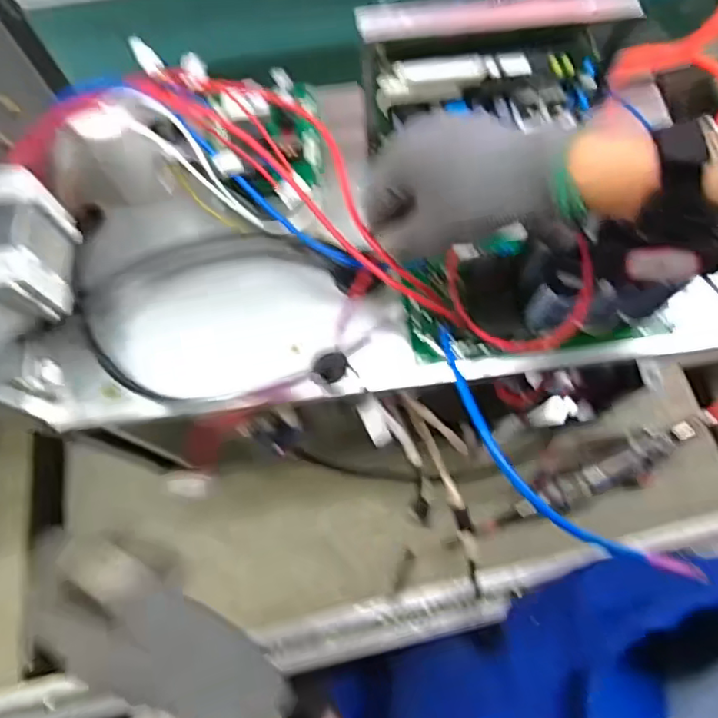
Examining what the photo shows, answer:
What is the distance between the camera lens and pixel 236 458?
0.670 meters

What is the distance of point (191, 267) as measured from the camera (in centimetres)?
48.9

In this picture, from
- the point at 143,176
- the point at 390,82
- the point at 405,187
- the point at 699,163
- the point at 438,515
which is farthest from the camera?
the point at 438,515

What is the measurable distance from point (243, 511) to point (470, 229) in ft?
1.475

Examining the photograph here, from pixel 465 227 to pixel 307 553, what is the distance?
17.63 inches

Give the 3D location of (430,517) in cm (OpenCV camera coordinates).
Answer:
(6.8, 14.3, 58.3)

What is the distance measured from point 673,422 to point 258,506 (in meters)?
0.452

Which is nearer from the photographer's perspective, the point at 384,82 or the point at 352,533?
the point at 384,82

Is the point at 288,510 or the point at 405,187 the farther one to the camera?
the point at 288,510

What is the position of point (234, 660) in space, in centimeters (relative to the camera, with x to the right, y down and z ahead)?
(-6.7, 16.1, 35.7)

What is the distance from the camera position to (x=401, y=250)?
0.363 meters

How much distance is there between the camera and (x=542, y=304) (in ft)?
1.303

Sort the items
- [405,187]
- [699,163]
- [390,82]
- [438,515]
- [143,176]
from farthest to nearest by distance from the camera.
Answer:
1. [438,515]
2. [143,176]
3. [390,82]
4. [405,187]
5. [699,163]

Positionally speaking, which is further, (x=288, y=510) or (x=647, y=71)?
(x=288, y=510)

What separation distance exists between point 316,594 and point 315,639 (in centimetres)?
3.9

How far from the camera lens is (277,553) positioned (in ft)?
2.155

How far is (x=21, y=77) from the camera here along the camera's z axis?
16.96 inches

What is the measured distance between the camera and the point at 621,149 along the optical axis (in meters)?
0.285

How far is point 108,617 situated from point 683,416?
0.579 meters

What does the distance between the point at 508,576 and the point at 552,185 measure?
459 millimetres

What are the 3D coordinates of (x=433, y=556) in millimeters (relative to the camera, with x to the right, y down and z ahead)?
(73, 184, 606)

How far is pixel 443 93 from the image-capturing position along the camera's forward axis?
0.393 meters

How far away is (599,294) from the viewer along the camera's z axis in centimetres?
37.6
